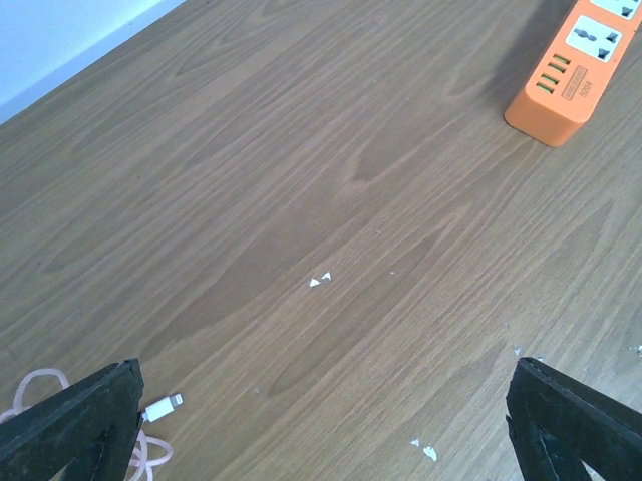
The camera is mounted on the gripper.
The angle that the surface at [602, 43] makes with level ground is 2°.
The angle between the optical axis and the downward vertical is 19°.
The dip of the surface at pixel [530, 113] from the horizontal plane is 87°.
